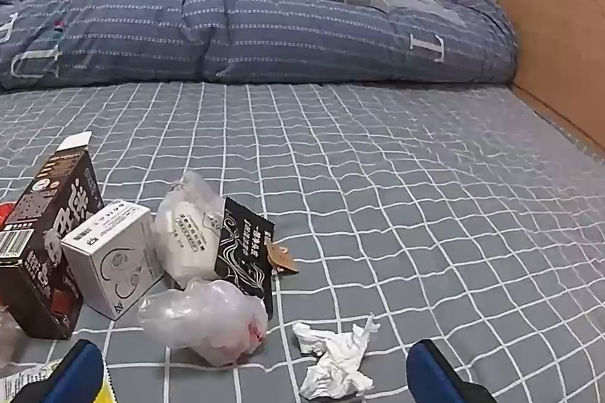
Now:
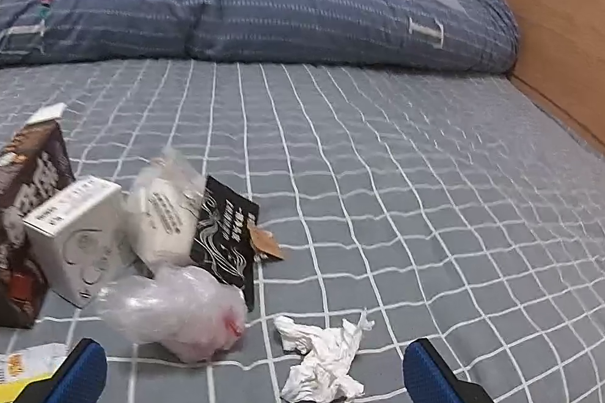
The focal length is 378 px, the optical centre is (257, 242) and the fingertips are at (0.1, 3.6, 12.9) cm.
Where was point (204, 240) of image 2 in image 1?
[226, 257]
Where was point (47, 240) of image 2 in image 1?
[84, 258]
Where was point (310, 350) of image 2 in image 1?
[325, 352]
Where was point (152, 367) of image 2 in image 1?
[183, 370]
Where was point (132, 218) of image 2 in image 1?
[160, 238]
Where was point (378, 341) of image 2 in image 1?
[385, 343]
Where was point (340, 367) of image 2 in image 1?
[351, 365]
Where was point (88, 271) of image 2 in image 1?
[122, 286]
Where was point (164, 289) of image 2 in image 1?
[196, 301]
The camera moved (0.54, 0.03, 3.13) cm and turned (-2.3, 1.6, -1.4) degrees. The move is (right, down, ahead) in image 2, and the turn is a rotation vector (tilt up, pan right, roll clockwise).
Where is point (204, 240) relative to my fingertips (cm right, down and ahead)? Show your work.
Match in image 1: (226, 257)
Lens distortion: too large to triangulate
Estimated depth ≈ 28.1 cm
Right of the camera = (x - centre x) * depth / focal length = (204 - 257) * 28.1 / 378 = -3.9 cm
Down from the camera = (y - centre y) * depth / focal length = (240 - 242) * 28.1 / 378 = -0.1 cm
Offset = (right, down, depth) - fingertips = (-3.9, -0.1, 28.1) - (0.1, 3.6, 12.9) = (-4.0, -3.7, 15.2) cm
Between the fingers? no
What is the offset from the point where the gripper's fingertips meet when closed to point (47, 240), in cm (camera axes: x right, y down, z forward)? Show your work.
Match in image 1: (84, 258)
Lens distortion: too large to triangulate
Estimated depth ≈ 22.3 cm
Right of the camera ≈ -14.0 cm
Down from the camera ≈ -0.1 cm
Offset = (right, down, depth) - fingertips = (-14.0, -0.1, 22.3) - (0.1, 3.6, 12.9) = (-14.1, -3.7, 9.4) cm
Between the fingers? no
